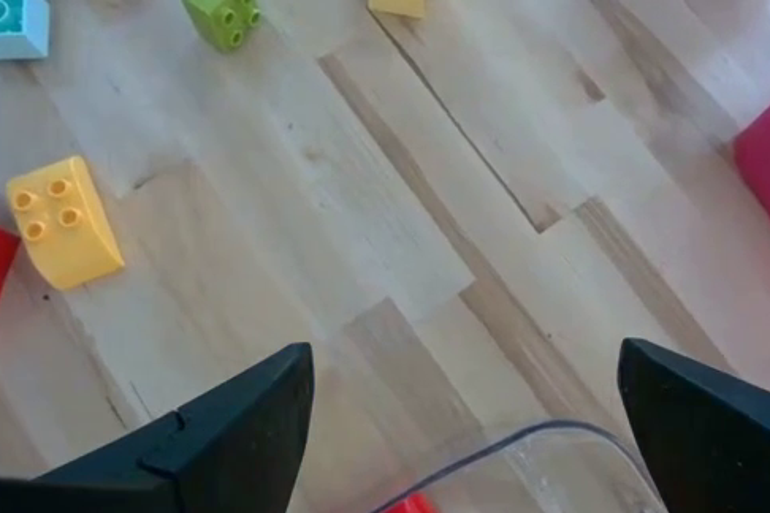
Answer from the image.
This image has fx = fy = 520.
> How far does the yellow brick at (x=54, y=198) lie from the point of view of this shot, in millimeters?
245 millimeters.
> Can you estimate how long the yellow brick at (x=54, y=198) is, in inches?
2.3 inches.
